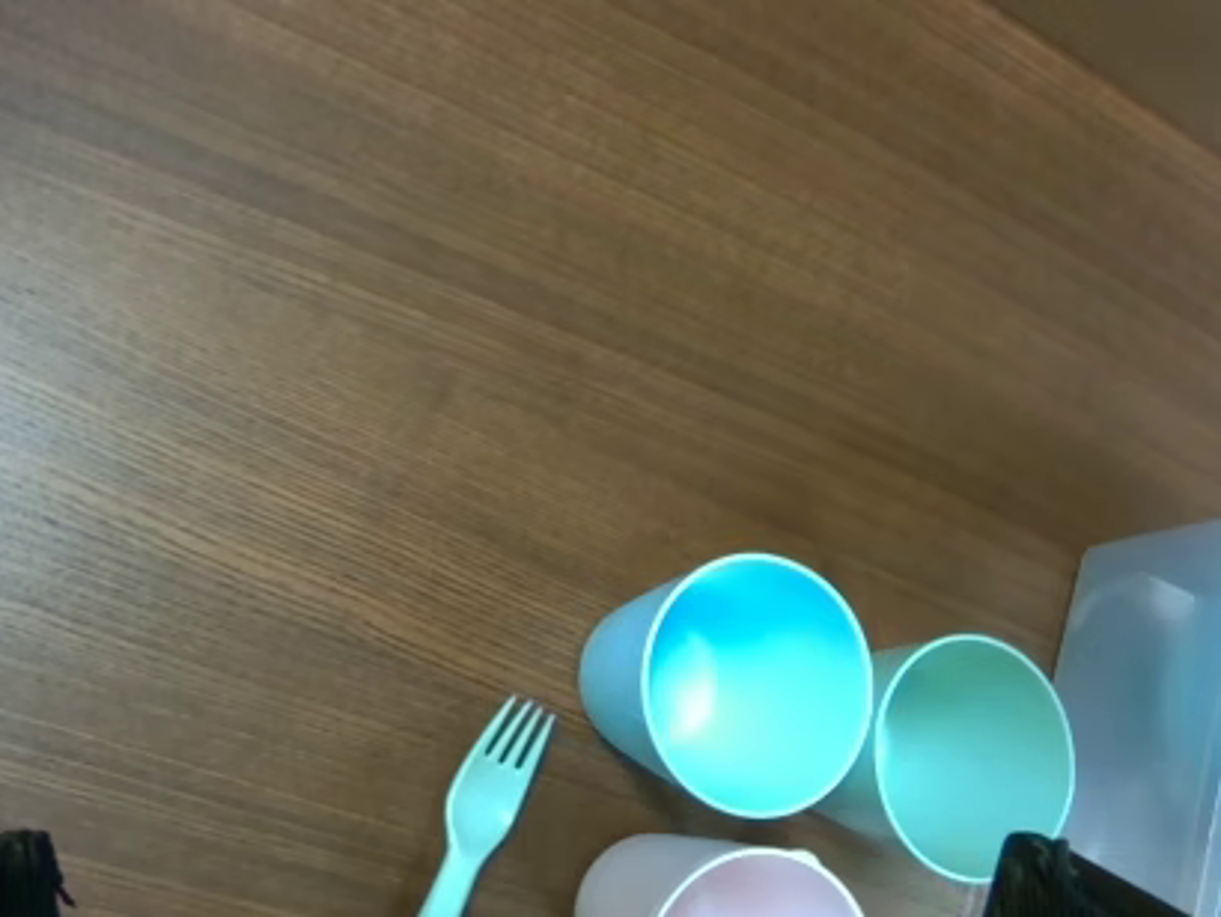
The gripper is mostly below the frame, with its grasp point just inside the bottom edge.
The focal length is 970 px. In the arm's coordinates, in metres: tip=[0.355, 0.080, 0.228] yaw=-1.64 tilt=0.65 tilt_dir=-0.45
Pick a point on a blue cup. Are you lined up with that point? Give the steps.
Blue cup: pixel (728, 659)
Going straight down, the gripper lands at: (331, 733)
Gap right in the image ≈ 0.139 m
Gap up in the image ≈ 0.027 m
Image right, in the arm's axes = (cos(yaw), sin(yaw)) = (cos(-1.64), sin(-1.64)) = (-0.069, -0.998)
Image up, in the arm's axes = (-sin(yaw), cos(yaw)) = (0.998, -0.069)
Move = gap right × image right + gap up × image up = 0.139 × (-0.069, -0.998) + 0.027 × (0.998, -0.069) = (0.017, -0.141) m
Goal = tip + move = (0.355, 0.080) + (0.017, -0.141) = (0.372, -0.061) m
Distance to move = √(0.017² + (-0.141)²) = 0.142 m
Lined up (within 0.02 m)? 0.142 ≥ 0.02, so no
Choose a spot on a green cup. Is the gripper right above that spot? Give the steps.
Green cup: pixel (960, 778)
Going straight down, the gripper lands at: (331, 733)
Gap right in the image ≈ 0.212 m
Gap up in the image ≈ -0.014 m
Image right, in the arm's axes = (cos(yaw), sin(yaw)) = (cos(-1.64), sin(-1.64)) = (-0.069, -0.998)
Image up, in the arm's axes = (-sin(yaw), cos(yaw)) = (0.998, -0.069)
Move = gap right × image right + gap up × image up = 0.212 × (-0.069, -0.998) + (-0.014) × (0.998, -0.069) = (-0.029, -0.211) m
Goal = tip + move = (0.355, 0.080) + (-0.029, -0.211) = (0.326, -0.131) m
Distance to move = √((-0.029)² + (-0.211)²) = 0.213 m
Lined up (within 0.02 m)? 0.213 ≥ 0.02, so no
